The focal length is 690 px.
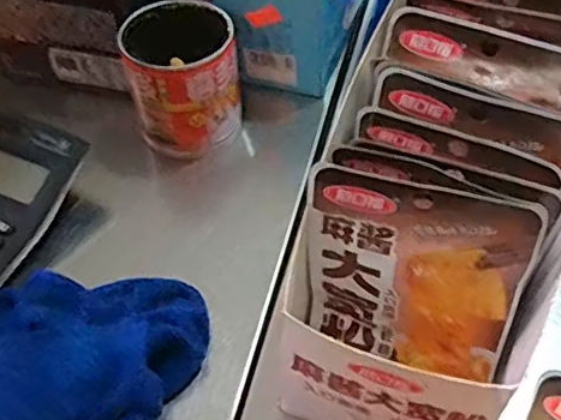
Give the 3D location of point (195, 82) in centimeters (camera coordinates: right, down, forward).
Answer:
(-4.7, -7.1, 38.5)

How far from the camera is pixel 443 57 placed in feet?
0.951

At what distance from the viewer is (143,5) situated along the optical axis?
0.410 meters

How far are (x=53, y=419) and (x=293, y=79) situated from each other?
251 millimetres

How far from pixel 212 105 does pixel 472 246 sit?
0.201m

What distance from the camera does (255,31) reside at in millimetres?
420

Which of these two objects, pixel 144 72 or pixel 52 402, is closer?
pixel 52 402

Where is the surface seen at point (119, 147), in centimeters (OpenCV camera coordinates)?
(-10.1, -4.1, 44.7)

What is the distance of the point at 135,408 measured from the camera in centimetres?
30.6

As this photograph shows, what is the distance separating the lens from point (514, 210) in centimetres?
23.9

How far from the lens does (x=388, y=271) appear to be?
0.275 meters

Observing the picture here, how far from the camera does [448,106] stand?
270mm

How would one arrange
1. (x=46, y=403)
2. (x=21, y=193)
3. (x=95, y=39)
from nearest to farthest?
1. (x=46, y=403)
2. (x=21, y=193)
3. (x=95, y=39)

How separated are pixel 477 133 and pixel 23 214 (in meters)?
0.241

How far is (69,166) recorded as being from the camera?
0.388 meters

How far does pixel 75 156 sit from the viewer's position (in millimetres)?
389

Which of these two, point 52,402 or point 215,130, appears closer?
point 52,402

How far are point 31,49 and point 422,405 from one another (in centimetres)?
33.2

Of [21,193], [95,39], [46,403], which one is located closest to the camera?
[46,403]

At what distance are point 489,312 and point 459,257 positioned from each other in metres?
0.037

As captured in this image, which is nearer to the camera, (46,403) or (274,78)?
(46,403)

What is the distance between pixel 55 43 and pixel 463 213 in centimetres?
30.2

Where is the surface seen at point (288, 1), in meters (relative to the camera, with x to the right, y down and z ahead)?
(0.005, -0.125, 0.406)
